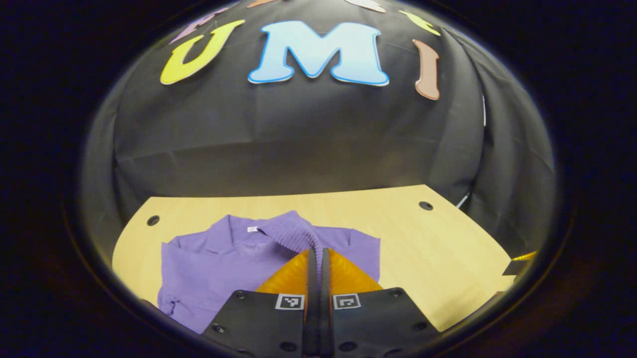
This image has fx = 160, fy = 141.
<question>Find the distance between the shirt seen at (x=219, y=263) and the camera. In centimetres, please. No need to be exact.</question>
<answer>22 cm</answer>
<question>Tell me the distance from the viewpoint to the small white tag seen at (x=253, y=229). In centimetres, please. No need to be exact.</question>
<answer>33 cm</answer>
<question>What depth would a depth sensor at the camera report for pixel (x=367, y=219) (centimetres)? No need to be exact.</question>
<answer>41 cm</answer>
